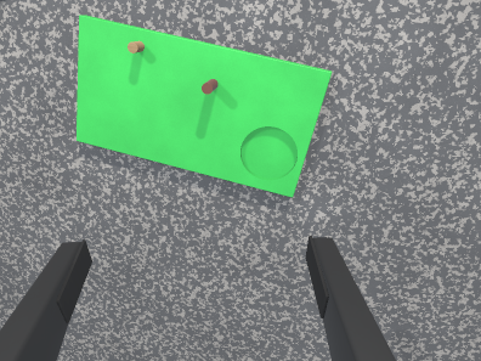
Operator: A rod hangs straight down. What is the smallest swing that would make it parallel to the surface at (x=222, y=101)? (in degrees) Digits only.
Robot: 90
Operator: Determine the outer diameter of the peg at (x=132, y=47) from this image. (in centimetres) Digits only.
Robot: 0.7
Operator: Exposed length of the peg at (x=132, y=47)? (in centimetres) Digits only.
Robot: 1.2
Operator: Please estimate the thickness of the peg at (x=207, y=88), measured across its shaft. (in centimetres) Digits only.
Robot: 0.8
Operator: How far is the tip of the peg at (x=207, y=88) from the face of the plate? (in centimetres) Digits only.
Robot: 1.8
